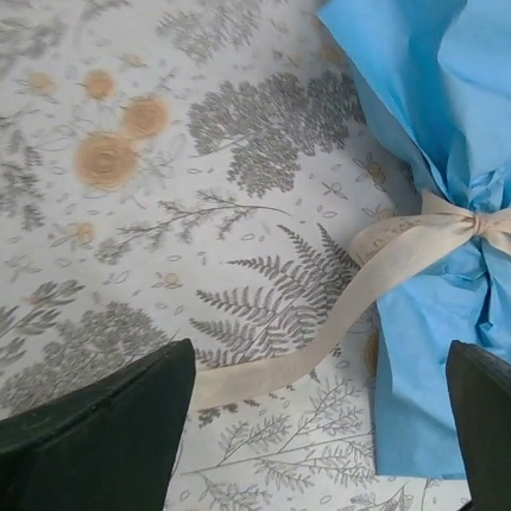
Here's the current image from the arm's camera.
The cream ribbon near (x=401, y=244) within 90 mm of the fingers' ends?
[A] Yes
[B] No
-> [B]
Measured only along the gripper's pointing direction, how far away from the fingertips is the crinkled blue paper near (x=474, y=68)?
[A] 109 mm
[B] 58 mm
[C] 205 mm
-> [C]
Need to know: does aligning with the crinkled blue paper require a leftward move of the jaws?
[A] No
[B] Yes
-> [A]
